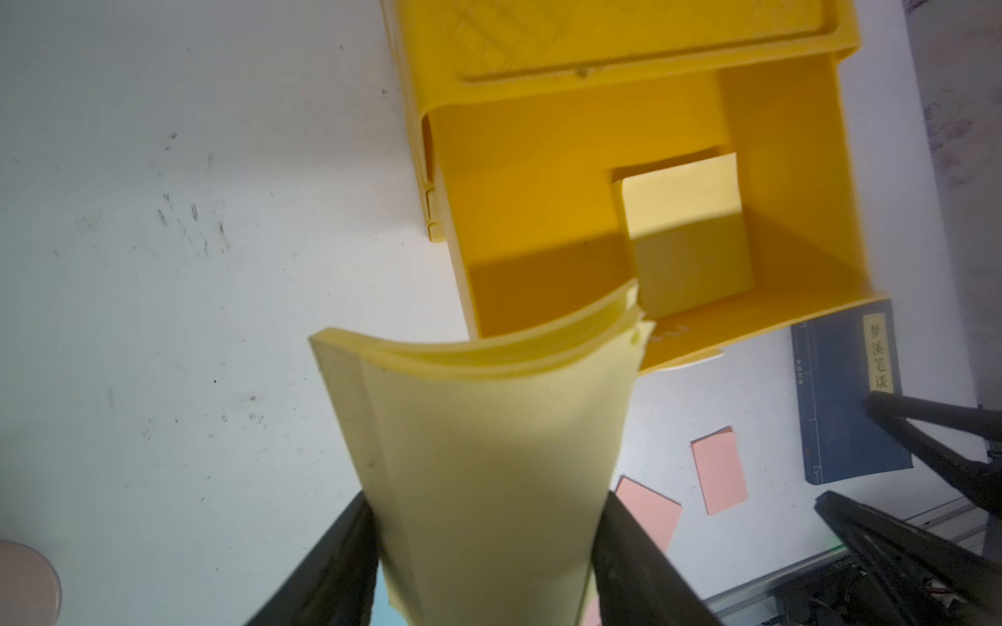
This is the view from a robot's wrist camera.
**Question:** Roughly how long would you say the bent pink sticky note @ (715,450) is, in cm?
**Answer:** 7.9

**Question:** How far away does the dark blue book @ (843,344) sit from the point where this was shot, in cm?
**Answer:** 40.3

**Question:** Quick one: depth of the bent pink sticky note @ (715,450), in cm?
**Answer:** 38.3

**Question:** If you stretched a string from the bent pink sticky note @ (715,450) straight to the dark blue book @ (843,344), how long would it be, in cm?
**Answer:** 19.4

